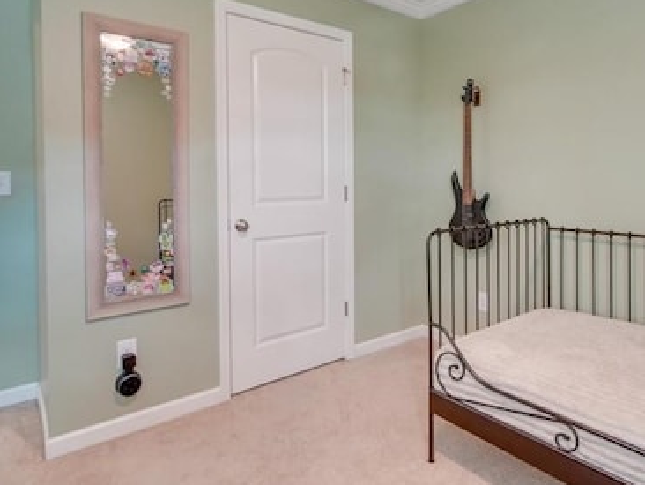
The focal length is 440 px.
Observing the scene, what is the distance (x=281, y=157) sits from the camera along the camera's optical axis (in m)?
2.56

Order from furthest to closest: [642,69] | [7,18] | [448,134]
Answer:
1. [448,134]
2. [7,18]
3. [642,69]

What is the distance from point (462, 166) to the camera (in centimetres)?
279

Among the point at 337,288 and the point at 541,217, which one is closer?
the point at 541,217

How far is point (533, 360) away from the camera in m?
1.62

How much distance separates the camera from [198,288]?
2.39 m

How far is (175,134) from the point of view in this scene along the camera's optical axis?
87.3 inches

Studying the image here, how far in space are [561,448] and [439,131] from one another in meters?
2.16

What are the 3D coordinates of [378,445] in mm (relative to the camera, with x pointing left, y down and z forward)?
(-265, 866, 2028)

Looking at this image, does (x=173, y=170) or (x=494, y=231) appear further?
(x=494, y=231)

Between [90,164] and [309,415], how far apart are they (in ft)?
5.10

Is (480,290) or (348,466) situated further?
(480,290)

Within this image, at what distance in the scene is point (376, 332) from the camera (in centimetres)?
313

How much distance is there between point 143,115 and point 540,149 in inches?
83.4

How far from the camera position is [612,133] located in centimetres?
202

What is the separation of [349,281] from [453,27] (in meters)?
1.88

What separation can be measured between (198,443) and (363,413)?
2.51ft

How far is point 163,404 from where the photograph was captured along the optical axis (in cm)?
236

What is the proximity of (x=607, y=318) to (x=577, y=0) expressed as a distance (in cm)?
168

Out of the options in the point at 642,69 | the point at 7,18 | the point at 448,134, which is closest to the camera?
the point at 642,69

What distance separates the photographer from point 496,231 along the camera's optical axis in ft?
8.78

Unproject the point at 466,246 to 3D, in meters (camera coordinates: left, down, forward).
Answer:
(-0.95, 0.01, 2.77)

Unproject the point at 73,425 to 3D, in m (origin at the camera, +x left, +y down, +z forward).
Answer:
(1.04, 0.76, 2.17)
